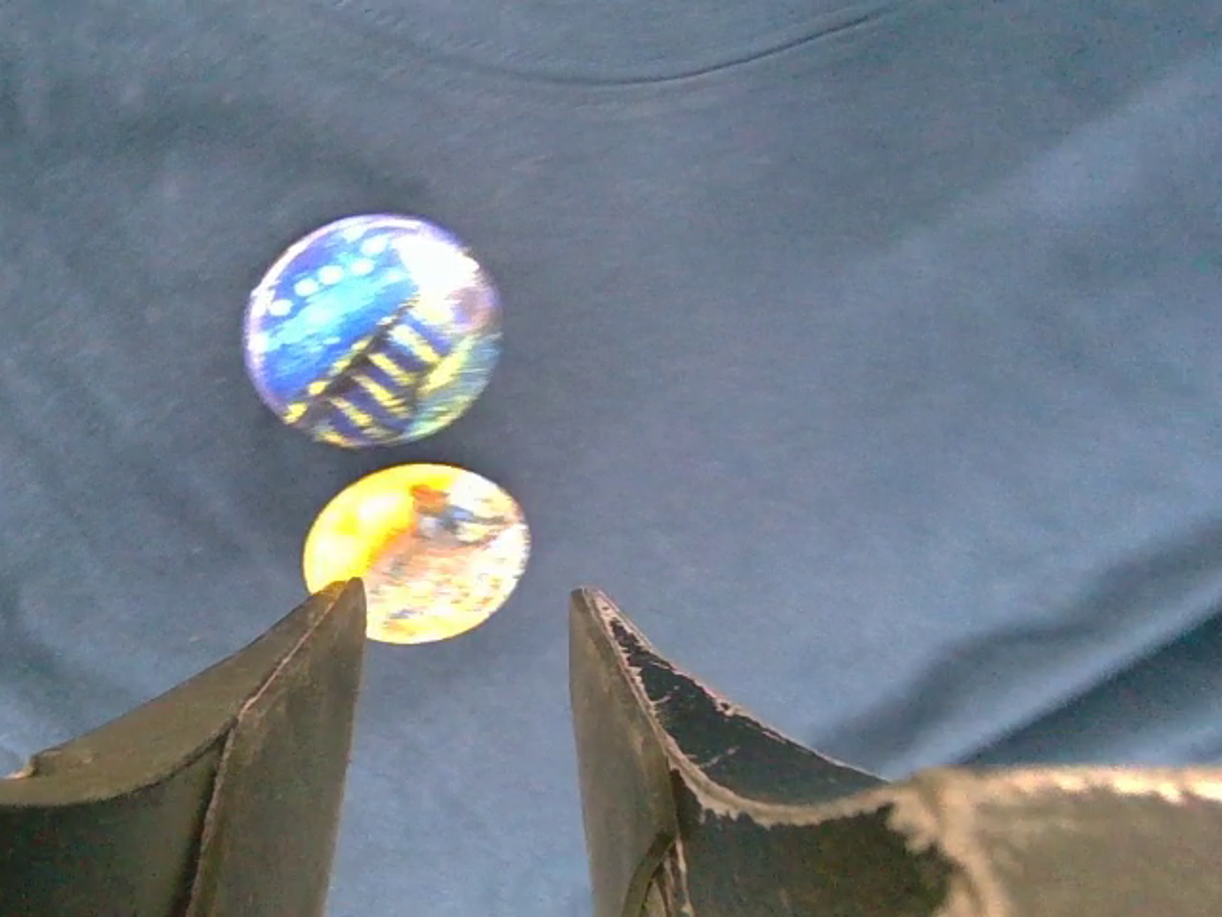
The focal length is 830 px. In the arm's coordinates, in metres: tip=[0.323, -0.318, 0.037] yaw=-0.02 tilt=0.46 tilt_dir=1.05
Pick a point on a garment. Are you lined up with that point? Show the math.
Garment: pixel (886, 419)
Going straight down, the gripper lands at: (447, 542)
Offset right in the image ≈ 0.101 m
Offset up in the image ≈ 0.017 m
Image right, in the arm's axes = (cos(yaw), sin(yaw)) = (cos(-0.02), sin(-0.02)) = (1.000, -0.020)
Image up, in the arm's axes = (-sin(yaw), cos(yaw)) = (0.020, 1.000)
Move = offset right × image right + offset up × image up = 0.101 × (1.000, -0.020) + 0.017 × (0.020, 1.000) = (0.101, 0.015) m
New position = tip + move = (0.323, -0.318) + (0.101, 0.015) = (0.424, -0.303) m
Length of the move = √(0.101² + 0.015²) = 0.102 m
Lined up (within 0.02 m)? 0.102 ≥ 0.02, so no
